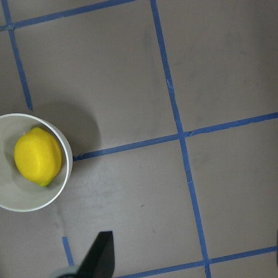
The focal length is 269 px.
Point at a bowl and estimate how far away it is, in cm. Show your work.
Pixel: (4, 196)
Edge pixels: (30, 115), (30, 211)
Size in pixels = 211 - 115 = 96 px
Physical size: about 15.0 cm
Depth = focal length * physical size / size in pixels = 269 * 15.0 / 96 = 42.0 cm
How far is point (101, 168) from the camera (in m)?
0.48
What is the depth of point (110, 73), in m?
0.46
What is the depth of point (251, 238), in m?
0.49
